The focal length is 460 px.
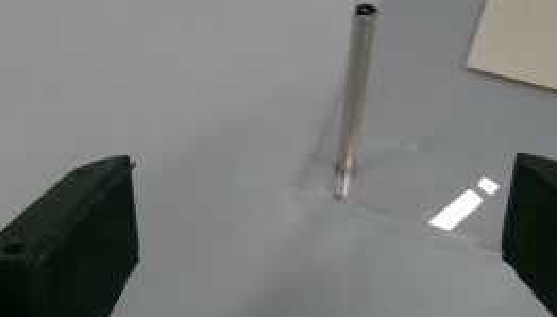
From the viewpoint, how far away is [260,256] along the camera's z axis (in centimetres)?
15.2

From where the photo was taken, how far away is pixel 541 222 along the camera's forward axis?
0.287ft

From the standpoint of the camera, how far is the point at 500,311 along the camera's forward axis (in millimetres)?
138

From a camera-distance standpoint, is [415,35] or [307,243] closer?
[307,243]

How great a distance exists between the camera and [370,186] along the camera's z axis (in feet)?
0.546

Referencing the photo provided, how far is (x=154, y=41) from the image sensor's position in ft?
0.729

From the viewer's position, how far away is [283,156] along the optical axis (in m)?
0.176

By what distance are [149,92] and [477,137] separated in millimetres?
136

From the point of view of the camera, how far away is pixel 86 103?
199 mm

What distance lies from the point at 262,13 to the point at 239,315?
15.1 cm

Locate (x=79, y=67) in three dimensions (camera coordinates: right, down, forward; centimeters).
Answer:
(-9.3, -4.3, 21.3)

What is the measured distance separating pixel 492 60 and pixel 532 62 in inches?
0.66

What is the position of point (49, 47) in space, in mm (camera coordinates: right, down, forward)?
(-112, -54, 223)

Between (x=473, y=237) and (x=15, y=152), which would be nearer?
(x=473, y=237)

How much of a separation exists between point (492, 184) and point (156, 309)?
0.122 metres

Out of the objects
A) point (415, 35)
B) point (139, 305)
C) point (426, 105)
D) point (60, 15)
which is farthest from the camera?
point (60, 15)

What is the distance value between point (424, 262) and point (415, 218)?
0.016m

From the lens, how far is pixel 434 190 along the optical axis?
0.164 metres

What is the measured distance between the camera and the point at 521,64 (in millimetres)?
199

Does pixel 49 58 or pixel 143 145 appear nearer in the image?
pixel 143 145

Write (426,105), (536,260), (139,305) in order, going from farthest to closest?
1. (426,105)
2. (139,305)
3. (536,260)

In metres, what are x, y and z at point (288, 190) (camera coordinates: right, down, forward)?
(0.003, 0.011, 0.167)
